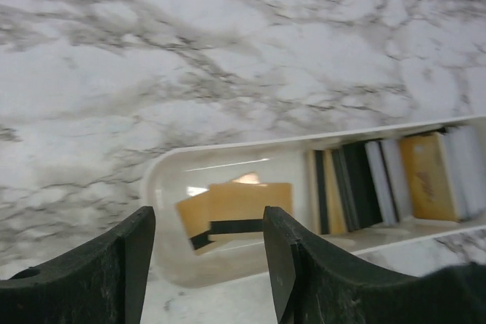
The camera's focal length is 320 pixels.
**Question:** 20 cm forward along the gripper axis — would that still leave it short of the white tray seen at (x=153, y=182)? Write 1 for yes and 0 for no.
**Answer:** 0

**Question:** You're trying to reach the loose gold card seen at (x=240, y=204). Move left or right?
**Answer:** Right.

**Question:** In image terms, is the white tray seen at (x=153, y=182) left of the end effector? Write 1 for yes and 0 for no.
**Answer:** 1

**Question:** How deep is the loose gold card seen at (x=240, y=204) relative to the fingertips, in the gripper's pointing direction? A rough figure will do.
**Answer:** 9 cm.

